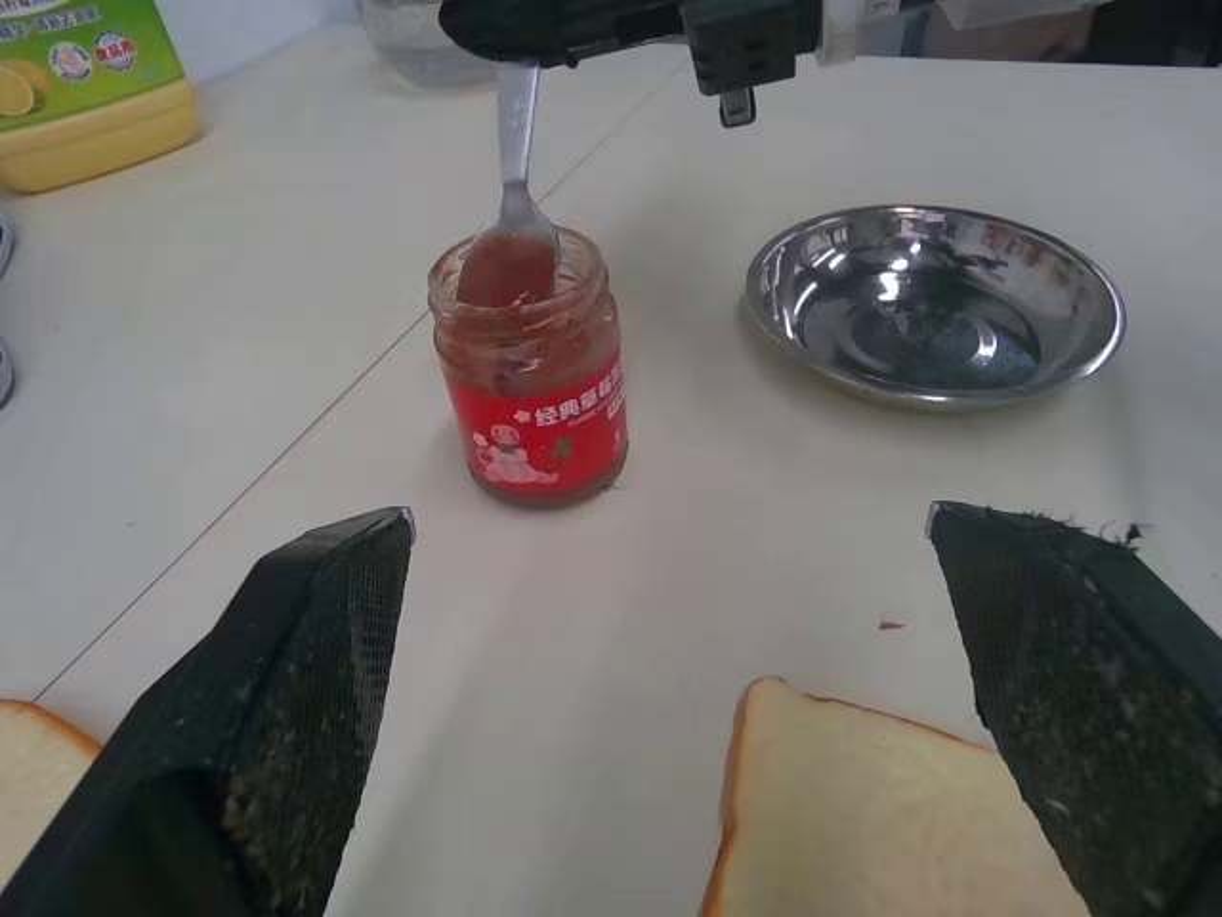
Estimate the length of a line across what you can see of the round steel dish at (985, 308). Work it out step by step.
Actual size ~ 13.6 cm
Edges: (751, 308), (1123, 308)
Apparent size = 1123 - 751 = 372 px
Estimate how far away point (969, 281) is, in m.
0.325
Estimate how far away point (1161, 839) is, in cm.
6.1
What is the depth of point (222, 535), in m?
0.267
